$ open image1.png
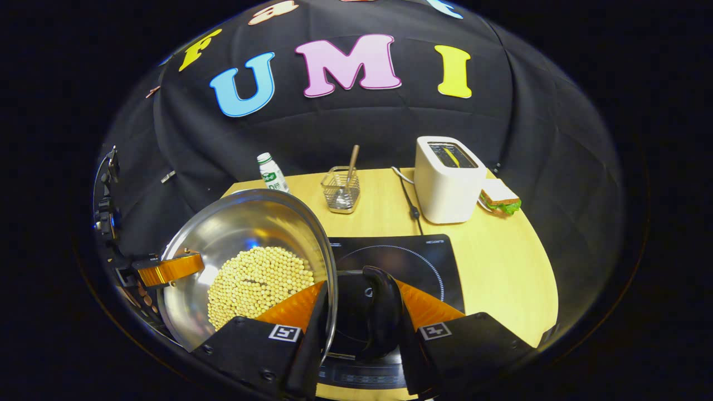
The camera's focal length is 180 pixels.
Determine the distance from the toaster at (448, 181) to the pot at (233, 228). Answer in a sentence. I get 14.4 in.
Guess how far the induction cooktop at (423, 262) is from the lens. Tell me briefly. About 10.8 in from the camera.
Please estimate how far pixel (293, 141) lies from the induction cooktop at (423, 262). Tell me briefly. Estimated: 26.7 in.
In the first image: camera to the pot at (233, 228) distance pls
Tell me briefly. Somewhere near 8.1 in.
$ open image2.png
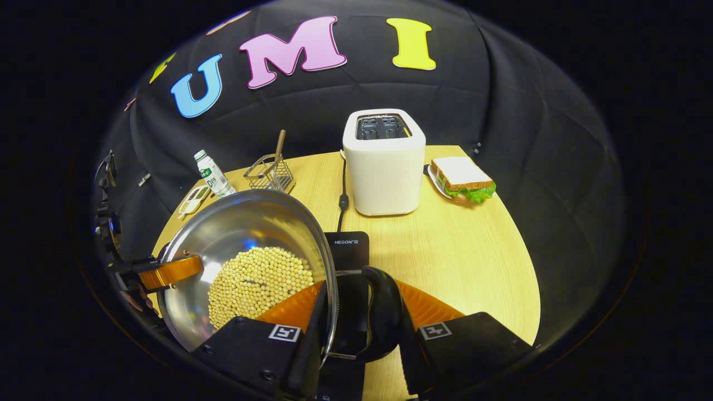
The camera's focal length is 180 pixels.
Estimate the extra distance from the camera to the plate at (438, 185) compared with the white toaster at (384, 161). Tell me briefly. Roughly 4.3 in farther from the camera.
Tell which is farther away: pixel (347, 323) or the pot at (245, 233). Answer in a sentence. I think the pot at (245, 233).
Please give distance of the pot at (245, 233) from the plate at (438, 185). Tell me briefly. About 14.1 in.
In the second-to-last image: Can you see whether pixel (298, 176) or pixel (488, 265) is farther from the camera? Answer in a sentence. My answer is pixel (298, 176).
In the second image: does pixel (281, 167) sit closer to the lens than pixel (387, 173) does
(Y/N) N
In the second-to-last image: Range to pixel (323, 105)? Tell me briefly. Depth: 22.4 in.
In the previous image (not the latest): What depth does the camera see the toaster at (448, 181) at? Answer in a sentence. Its depth is about 11.9 in.
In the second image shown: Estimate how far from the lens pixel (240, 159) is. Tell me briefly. Roughly 25.5 in.
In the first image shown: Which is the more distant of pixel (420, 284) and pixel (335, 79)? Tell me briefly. Farther: pixel (335, 79)
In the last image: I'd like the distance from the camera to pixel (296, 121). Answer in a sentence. It's 22.3 in away.
